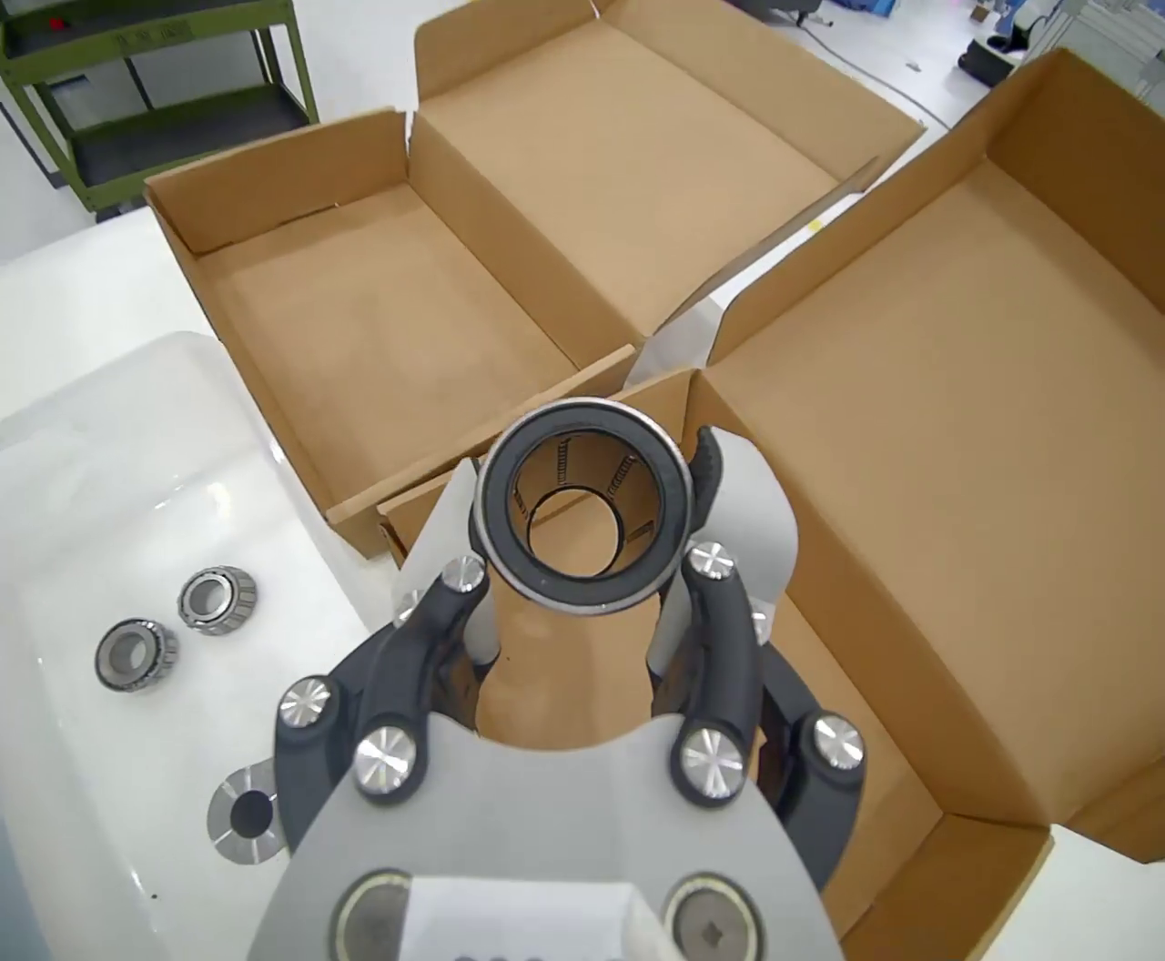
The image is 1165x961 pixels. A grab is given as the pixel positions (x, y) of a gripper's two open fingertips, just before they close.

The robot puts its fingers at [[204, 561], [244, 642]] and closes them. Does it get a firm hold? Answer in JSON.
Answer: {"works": true}

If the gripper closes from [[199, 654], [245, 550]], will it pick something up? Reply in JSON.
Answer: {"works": true}

